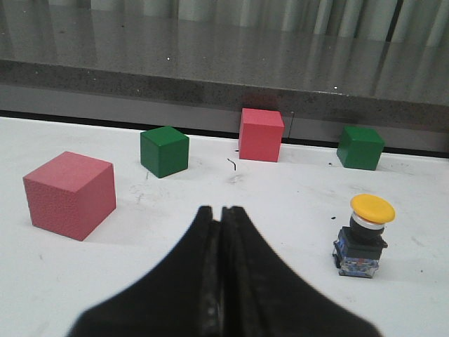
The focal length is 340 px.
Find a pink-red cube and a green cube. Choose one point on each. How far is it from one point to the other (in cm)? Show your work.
Pink-red cube: at (71, 191), depth ≈ 31.3 cm
Green cube: at (164, 147), depth ≈ 43.6 cm
Gap across the image ≈ 7.5 cm
Depth gap = 43.6 - 31.3 = 12.3 cm
Distance = sqrt(gap across the image^2 + depth gap^2) = sqrt(7.5^2 + 12.3^2) = 14.4 cm
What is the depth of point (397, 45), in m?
1.06
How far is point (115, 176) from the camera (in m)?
0.45
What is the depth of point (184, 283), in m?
0.07
